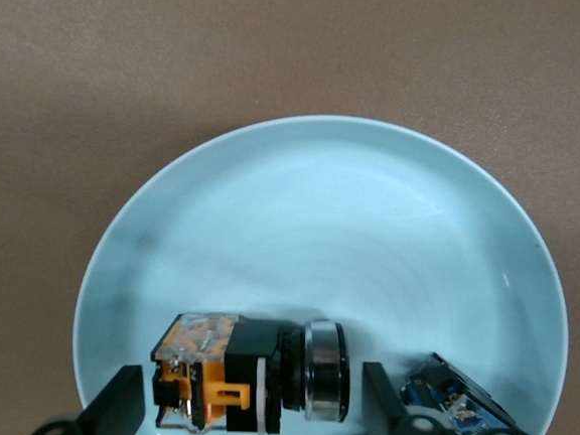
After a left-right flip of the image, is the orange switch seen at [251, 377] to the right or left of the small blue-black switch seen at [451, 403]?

Right.

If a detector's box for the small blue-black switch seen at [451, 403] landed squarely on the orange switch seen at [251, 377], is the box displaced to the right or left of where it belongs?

Left.

